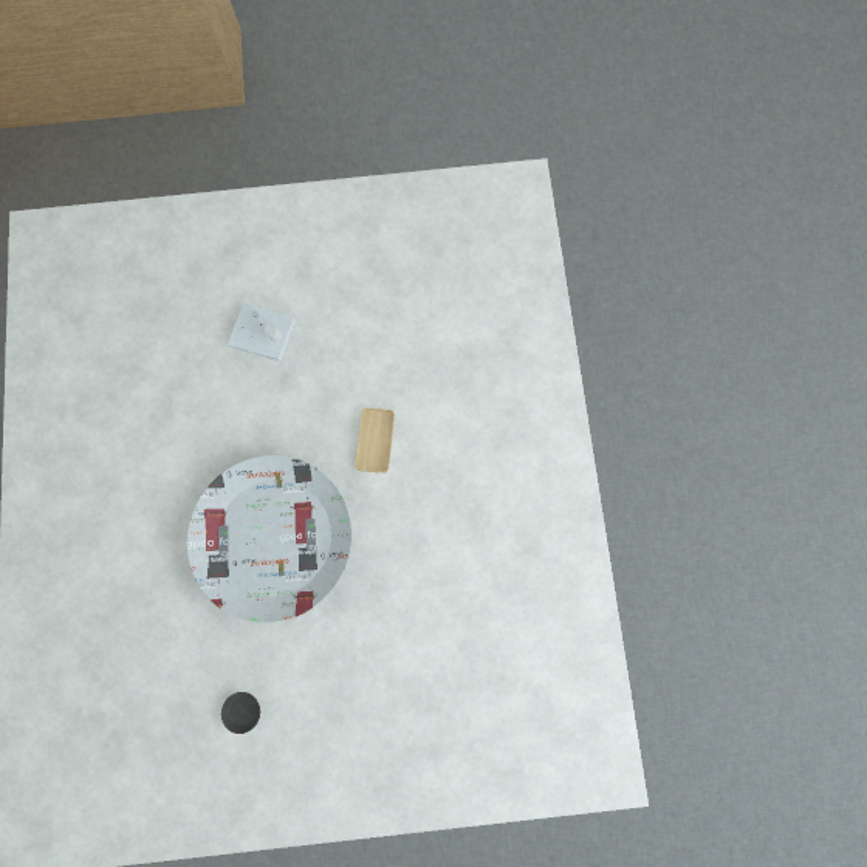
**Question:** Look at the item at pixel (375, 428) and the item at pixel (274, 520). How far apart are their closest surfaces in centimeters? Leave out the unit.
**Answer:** 5

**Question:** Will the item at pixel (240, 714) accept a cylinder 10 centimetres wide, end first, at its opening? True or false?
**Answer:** False.

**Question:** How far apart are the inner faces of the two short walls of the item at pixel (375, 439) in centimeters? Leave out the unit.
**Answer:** 11

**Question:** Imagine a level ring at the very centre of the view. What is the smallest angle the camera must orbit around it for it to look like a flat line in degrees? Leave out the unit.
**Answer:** 79

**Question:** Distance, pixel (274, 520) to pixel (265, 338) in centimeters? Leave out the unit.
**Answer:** 33

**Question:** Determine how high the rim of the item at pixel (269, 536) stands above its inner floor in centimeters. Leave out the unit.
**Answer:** 3

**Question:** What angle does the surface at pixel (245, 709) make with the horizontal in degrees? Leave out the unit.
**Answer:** 0

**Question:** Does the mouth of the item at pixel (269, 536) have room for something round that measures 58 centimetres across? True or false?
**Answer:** False.

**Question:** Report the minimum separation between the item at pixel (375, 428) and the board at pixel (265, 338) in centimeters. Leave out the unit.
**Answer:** 18

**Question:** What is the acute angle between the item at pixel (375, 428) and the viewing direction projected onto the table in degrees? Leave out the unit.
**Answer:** 8

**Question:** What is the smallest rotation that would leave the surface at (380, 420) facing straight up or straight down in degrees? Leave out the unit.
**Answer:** 1

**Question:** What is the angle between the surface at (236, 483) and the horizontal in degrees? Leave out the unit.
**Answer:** 33

